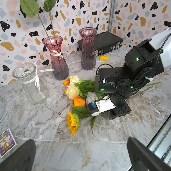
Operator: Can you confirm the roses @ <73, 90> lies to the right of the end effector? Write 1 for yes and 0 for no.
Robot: 0
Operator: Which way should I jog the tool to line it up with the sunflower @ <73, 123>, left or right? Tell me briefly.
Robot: Going by the photo, left.
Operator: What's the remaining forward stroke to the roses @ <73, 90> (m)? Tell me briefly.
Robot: Around 0.326 meters to go.
